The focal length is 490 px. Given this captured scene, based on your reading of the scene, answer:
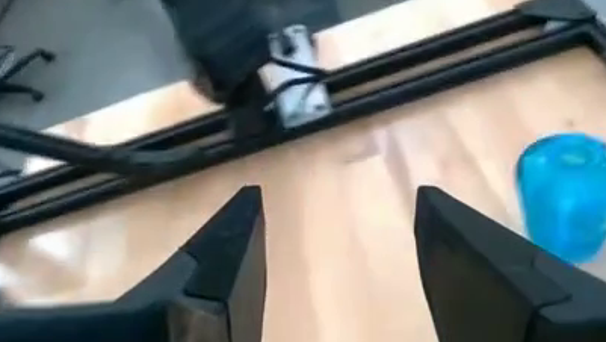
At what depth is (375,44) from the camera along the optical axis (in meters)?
0.64

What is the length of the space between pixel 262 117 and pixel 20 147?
0.843 ft

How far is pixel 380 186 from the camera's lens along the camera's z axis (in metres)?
0.48

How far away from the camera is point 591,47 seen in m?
0.52

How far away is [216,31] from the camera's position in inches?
17.55

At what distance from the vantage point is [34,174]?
63.1cm

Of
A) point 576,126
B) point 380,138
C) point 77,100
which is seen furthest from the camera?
point 77,100

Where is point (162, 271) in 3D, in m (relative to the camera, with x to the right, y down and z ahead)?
(-0.020, 0.014, 0.071)

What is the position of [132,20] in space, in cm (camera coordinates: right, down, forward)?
(-99.6, -87.7, 277.5)

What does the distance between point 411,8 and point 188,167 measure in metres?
0.37

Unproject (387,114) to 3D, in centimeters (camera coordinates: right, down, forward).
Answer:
(9.4, -6.4, 54.6)

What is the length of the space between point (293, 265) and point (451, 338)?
36.9cm

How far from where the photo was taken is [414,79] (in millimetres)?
542

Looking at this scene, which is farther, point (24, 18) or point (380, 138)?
point (24, 18)

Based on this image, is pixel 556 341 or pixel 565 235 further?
pixel 565 235

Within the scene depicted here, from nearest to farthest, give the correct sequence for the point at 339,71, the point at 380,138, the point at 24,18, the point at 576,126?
the point at 576,126 → the point at 380,138 → the point at 339,71 → the point at 24,18

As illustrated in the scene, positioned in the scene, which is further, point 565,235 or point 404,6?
point 404,6

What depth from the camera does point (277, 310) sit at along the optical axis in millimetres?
430

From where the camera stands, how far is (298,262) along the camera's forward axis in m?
0.46

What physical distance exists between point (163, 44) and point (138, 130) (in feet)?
6.42

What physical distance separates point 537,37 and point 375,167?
0.769ft

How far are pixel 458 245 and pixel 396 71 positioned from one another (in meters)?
0.53

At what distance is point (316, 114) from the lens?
54.1cm
